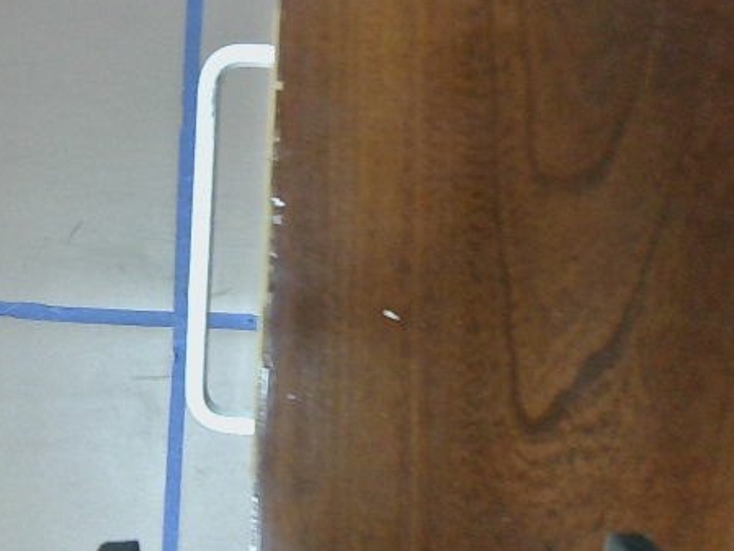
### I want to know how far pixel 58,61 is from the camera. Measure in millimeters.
Roughly 461 millimeters

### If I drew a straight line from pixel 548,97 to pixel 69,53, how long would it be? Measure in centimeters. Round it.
Roughly 32 centimeters

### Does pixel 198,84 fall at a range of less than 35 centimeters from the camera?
No

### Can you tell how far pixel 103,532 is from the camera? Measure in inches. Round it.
Roughly 19 inches

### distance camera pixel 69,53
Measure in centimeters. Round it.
Roughly 46 centimeters

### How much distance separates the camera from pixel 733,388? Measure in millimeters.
Roughly 291 millimeters

